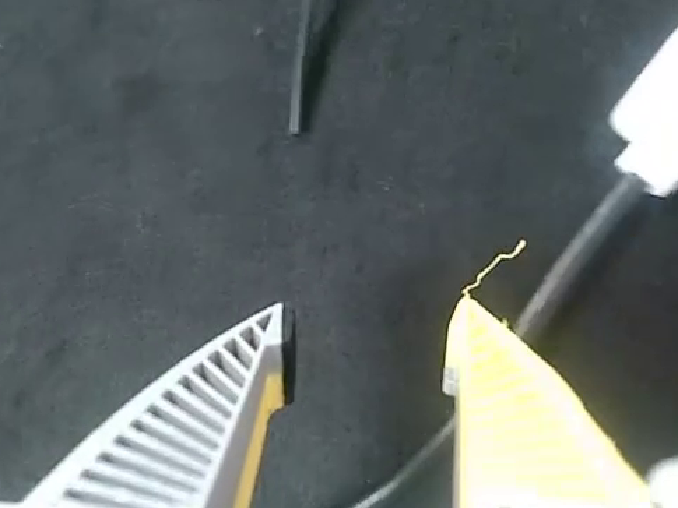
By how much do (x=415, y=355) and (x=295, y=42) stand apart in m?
0.09

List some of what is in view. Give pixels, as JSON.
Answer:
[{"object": "socket cord", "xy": [561, 277]}]

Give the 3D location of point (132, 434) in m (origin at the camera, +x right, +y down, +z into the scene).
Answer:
(-0.030, 0.026, 0.093)

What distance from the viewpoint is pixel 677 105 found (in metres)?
0.13

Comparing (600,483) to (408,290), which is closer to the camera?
(600,483)

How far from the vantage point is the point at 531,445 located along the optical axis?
0.09 meters

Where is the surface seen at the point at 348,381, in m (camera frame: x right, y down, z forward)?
(0.002, 0.032, 0.160)

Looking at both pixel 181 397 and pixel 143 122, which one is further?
pixel 143 122

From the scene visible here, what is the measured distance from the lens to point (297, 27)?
0.561 ft

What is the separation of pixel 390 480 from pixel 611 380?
0.06m

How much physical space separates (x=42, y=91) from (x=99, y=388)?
8.8cm

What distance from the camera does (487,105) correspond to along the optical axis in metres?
0.16

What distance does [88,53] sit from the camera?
182 mm

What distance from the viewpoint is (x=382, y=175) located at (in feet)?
0.54

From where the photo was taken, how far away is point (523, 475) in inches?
3.41

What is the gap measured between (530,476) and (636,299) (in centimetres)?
8.0

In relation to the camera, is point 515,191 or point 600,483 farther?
point 515,191

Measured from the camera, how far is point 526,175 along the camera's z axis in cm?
15.7
